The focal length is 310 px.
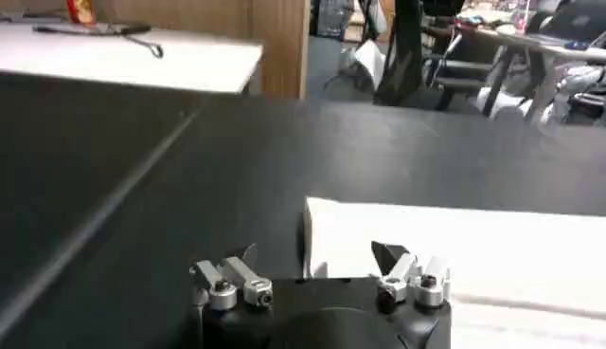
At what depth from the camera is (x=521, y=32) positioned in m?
1.728

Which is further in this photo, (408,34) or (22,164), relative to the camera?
(408,34)

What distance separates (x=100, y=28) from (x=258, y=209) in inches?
40.36

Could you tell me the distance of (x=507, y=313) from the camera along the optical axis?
0.214 m

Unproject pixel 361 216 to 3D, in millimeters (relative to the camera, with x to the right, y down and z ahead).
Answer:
(55, 38, 287)

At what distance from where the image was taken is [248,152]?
388 millimetres

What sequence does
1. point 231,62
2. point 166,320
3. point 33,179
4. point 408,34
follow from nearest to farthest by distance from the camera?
point 166,320 → point 33,179 → point 231,62 → point 408,34

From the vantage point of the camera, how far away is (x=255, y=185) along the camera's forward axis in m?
0.331

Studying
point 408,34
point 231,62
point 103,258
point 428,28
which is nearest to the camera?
point 103,258

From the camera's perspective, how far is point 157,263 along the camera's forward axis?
0.235 metres

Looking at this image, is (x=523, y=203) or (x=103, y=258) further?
(x=523, y=203)

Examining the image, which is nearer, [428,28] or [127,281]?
[127,281]

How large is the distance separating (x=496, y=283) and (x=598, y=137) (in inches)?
17.36

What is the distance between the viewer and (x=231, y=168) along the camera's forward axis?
354mm

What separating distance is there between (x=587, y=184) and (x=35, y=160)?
63.7 cm

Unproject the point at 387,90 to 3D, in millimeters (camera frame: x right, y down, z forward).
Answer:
(485, -469, 1739)

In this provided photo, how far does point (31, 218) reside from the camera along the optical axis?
0.856 feet

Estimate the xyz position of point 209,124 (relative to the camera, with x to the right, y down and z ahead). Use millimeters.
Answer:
(-130, -71, 444)

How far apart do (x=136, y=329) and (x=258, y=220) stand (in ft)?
0.409

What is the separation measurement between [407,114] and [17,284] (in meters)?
0.524

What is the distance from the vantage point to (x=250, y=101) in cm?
53.1

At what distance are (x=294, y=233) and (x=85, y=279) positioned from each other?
0.158 m

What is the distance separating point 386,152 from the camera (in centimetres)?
41.3
